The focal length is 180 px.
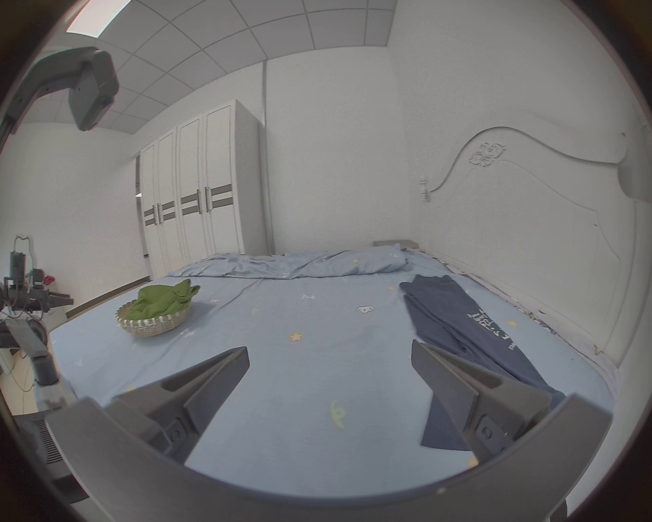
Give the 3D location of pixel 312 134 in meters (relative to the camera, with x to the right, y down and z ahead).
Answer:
(-0.131, -1.379, 1.651)

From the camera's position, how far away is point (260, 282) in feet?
2.771

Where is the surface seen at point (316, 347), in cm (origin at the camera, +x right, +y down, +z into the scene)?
(-2.1, 20.1, 39.2)

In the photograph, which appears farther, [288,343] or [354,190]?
[354,190]

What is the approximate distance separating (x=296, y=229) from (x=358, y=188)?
806 millimetres

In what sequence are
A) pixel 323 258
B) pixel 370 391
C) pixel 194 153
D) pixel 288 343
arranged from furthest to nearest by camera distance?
1. pixel 194 153
2. pixel 323 258
3. pixel 288 343
4. pixel 370 391

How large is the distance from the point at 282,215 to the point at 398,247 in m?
1.341

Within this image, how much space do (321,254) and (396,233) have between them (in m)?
1.115

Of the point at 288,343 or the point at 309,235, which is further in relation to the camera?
the point at 309,235

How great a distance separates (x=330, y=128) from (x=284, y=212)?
41.95 inches

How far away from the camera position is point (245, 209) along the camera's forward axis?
1.539 metres

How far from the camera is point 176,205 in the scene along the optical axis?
149.9 cm

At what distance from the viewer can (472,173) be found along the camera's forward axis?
59.9cm

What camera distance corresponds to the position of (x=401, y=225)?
1.776 meters

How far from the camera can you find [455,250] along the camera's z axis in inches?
33.02

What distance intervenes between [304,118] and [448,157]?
5.206 feet

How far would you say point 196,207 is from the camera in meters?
1.472

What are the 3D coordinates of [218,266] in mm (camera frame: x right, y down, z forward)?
(-690, 30, 1035)

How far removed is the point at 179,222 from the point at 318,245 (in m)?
1.560

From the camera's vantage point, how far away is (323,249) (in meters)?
1.951

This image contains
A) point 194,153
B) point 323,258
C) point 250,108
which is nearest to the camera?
point 323,258

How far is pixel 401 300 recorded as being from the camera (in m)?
0.573

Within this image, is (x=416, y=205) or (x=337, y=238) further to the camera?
(x=337, y=238)
